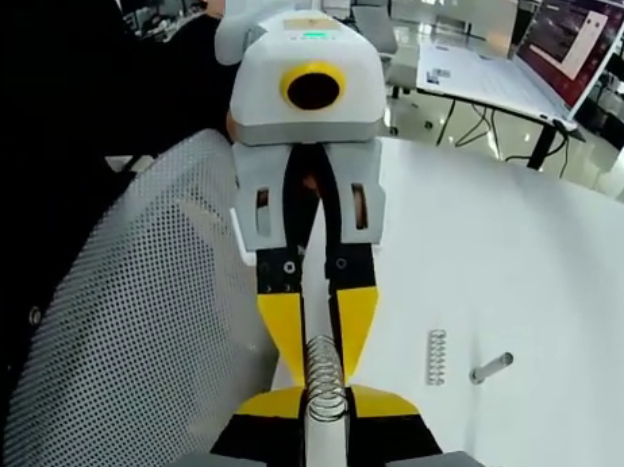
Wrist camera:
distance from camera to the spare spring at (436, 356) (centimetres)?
It's roughly 23 cm from the lens.

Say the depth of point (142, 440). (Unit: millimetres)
142 mm.

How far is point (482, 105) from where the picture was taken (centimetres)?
33 cm or so.

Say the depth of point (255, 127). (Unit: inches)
Around 5 in.

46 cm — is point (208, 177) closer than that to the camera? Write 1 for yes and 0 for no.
1

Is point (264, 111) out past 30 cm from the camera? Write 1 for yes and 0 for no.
0

